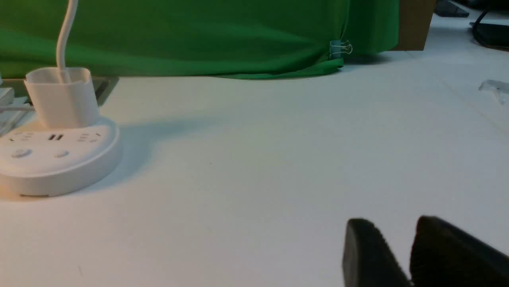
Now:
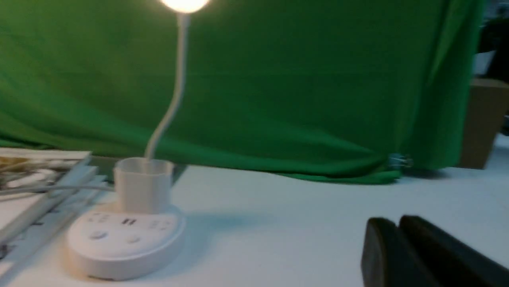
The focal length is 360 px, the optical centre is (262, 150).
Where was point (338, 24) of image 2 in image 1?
out of view
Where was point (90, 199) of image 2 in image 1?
[15, 121]
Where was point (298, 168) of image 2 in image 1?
[239, 68]
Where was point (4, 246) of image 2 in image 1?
out of view
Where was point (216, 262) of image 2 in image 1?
[158, 166]
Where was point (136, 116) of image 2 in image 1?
[47, 27]
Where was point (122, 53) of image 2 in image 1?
out of view
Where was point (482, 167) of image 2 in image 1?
[423, 48]
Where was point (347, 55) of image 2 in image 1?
out of view
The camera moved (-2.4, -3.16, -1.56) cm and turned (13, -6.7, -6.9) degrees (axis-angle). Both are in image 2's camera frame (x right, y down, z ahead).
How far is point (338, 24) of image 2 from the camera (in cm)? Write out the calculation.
Same point in image 1: out of view, so can't triangulate
Estimated depth: about 58.4 cm
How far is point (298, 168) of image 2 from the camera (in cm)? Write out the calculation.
Same point in image 1: (239, 68)
Lens distortion: small
Without the rotation = (239, 68) rotated by (-13, 6.7, 6.9) degrees = (286, 151)
Shift in y = 151 - 168 = -17 px
Pixels from centre = 151 - 150 = 1 px
Depth = (focal length * move down - pixels from centre * move ahead) / shift = (360 * (-3.16) - 1 * (-1.56)) / (-17) = (-1137.6 - (-1.56)) / (-17) = -1136.04 / (-17) = 66.8 cm
